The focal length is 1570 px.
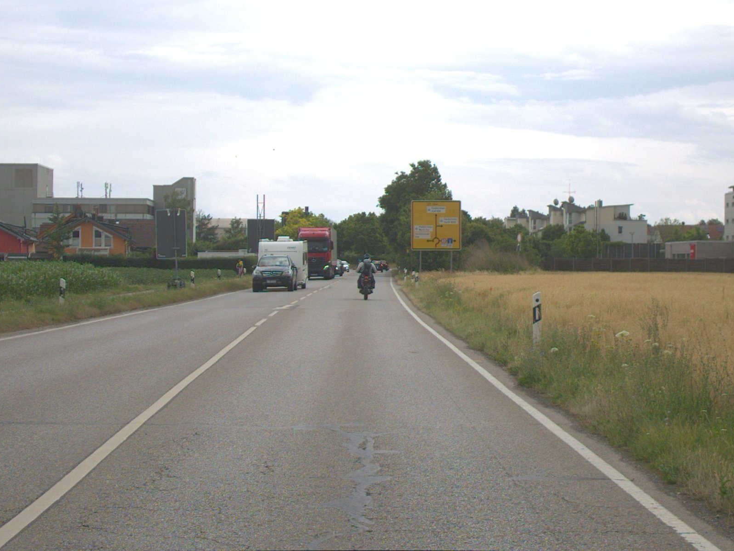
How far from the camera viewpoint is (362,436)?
13316 mm

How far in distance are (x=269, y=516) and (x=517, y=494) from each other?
1898 millimetres

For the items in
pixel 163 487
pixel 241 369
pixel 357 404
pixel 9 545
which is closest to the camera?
pixel 9 545

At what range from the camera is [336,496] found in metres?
10.2

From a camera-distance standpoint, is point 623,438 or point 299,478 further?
point 623,438

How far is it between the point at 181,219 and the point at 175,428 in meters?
51.7

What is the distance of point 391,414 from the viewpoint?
608 inches

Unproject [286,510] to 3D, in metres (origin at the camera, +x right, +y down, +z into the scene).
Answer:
(-0.49, 1.43, 9.64)

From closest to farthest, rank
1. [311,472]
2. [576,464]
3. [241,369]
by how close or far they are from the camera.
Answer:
[311,472]
[576,464]
[241,369]

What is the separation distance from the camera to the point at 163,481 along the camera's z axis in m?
10.7

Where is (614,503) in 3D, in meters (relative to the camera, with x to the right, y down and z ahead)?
(1.59, 1.46, 10.17)

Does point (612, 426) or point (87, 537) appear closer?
point (87, 537)

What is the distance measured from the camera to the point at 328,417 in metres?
15.1

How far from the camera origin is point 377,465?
11698 mm

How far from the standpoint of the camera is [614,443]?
13561 millimetres

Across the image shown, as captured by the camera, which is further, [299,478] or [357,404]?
[357,404]

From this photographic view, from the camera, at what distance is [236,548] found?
8.32 meters

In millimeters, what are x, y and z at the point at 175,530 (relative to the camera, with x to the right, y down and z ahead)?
(-1071, 1414, 8774)

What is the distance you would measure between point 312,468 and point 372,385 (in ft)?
24.6

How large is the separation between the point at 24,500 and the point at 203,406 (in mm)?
6013

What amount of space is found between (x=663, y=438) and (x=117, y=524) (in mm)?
5214

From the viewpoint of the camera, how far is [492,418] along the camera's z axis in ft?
50.2

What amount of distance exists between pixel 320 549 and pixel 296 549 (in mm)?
134
